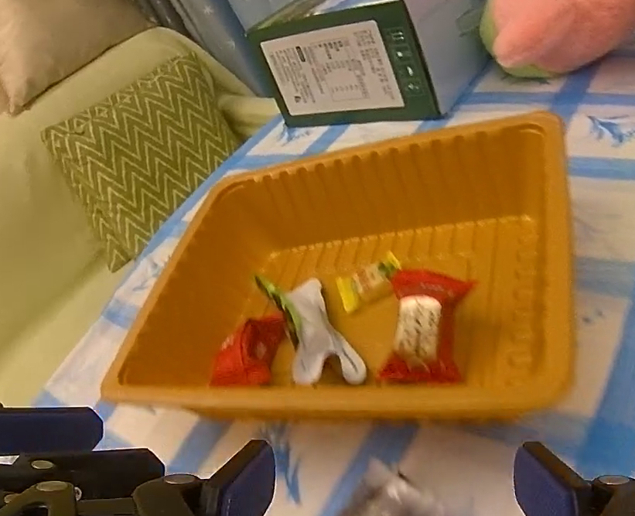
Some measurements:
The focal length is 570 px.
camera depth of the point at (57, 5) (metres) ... 1.3
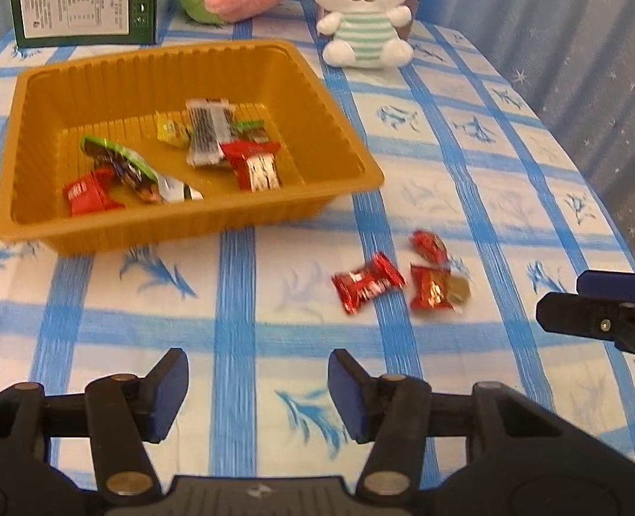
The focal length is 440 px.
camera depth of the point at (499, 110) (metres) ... 0.6
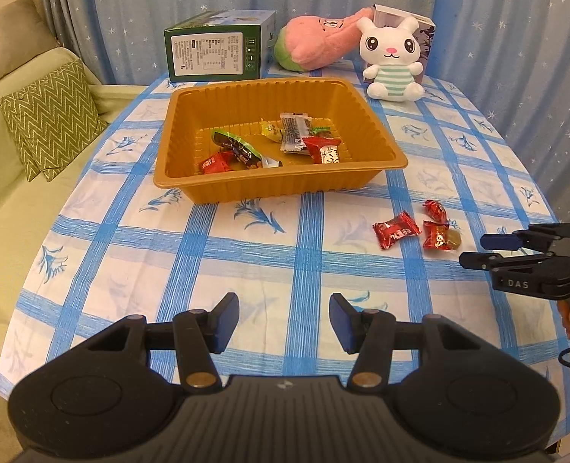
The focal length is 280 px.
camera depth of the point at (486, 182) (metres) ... 0.4
